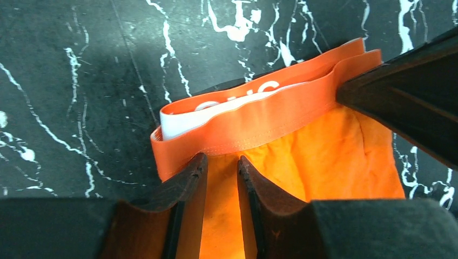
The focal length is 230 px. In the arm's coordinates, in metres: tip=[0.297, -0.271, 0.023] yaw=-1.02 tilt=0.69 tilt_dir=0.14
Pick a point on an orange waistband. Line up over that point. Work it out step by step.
Orange waistband: at (247, 127)
Spot straight below the gripper: (220, 159)
Gap right in the picture ≈ 0.015 m
Gap up in the picture ≈ 0.021 m
Picture right, in the arm's axes = (cos(yaw), sin(yaw)) = (cos(-1.02), sin(-1.02)) = (0.523, -0.852)
Picture up, in the arm's axes = (-sin(yaw), cos(yaw)) = (0.852, 0.523)
Move = gap right * picture right + gap up * picture up = 0.015 * (0.523, -0.852) + 0.021 * (0.852, 0.523) = (0.026, -0.002) m
Target = tip + move = (0.297, -0.271) + (0.026, -0.002) = (0.323, -0.273) m
Length of the move = sqrt(0.026^2 + (-0.002)^2) = 0.026 m
Lined up before moving (within 0.02 m)? 0.026 >= 0.02, so no
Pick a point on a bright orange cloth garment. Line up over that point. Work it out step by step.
Bright orange cloth garment: at (317, 147)
Spot straight below the gripper: (220, 159)
Gap right in the picture ≈ 0.069 m
Gap up in the picture ≈ 0.003 m
Picture right, in the arm's axes = (cos(yaw), sin(yaw)) = (cos(-1.02), sin(-1.02)) = (0.523, -0.852)
Picture up, in the arm's axes = (-sin(yaw), cos(yaw)) = (0.852, 0.523)
Move = gap right * picture right + gap up * picture up = 0.069 * (0.523, -0.852) + 0.003 * (0.852, 0.523) = (0.039, -0.057) m
Target = tip + move = (0.297, -0.271) + (0.039, -0.057) = (0.336, -0.328) m
Length of the move = sqrt(0.039^2 + (-0.057)^2) = 0.069 m
Lined up before moving (within 0.02 m)? 0.069 >= 0.02, so no
